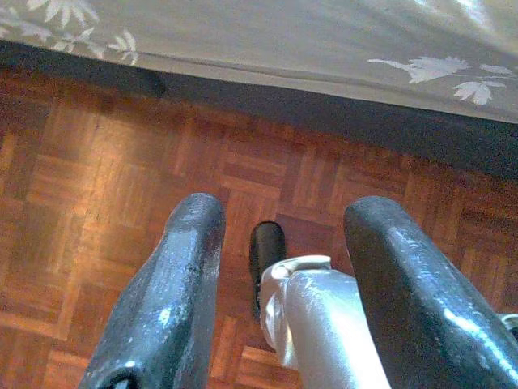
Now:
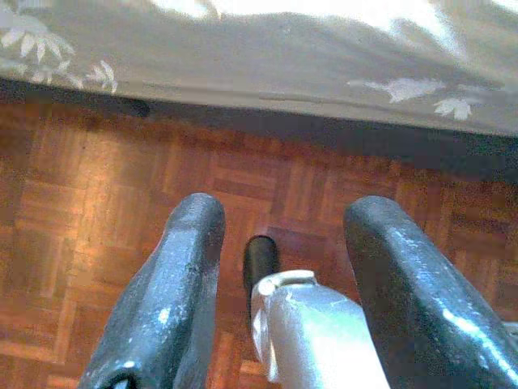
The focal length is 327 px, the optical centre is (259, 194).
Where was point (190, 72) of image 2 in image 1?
[212, 43]
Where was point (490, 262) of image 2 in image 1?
[498, 259]
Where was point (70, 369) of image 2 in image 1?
[71, 346]
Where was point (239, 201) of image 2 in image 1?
[248, 186]
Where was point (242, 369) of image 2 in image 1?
[243, 355]
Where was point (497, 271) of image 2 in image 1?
[505, 271]
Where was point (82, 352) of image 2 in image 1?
[85, 329]
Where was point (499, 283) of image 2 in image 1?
[507, 282]
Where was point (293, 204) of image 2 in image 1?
[302, 192]
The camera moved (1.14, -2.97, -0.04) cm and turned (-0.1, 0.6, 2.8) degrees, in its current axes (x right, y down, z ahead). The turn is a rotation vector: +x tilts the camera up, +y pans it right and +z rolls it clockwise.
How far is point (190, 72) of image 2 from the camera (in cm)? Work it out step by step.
Match in image 1: (212, 43)
Lens distortion: small
With the camera's turn undone = (212, 43) rotated by (0.1, -0.6, -2.8) degrees = (201, 45)
Parallax in y = 45 - 72 = -27 px
Pixels from centre = 45 - 194 = -149 px
Depth = (focal length * move down - pixels from centre * move ahead) / parallax = (327 * (-2.97) - (-149) * (-0.04)) / (-27) = (-971.19 - 5.96) / (-27) = -977.15 / (-27) = 36.2 cm
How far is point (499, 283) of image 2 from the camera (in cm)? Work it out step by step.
Match in image 1: (507, 282)
Lens distortion: small
With the camera's turn undone = (507, 282) rotated by (0.1, -0.6, -2.8) degrees = (505, 269)
Parallax in y = 269 - 283 = -14 px
Pixels from centre = 269 - 194 = 75 px
Depth = (focal length * move down - pixels from centre * move ahead) / parallax = (327 * (-2.97) - 75 * (-0.04)) / (-14) = (-971.19 - (-3)) / (-14) = -968.19 / (-14) = 69.2 cm
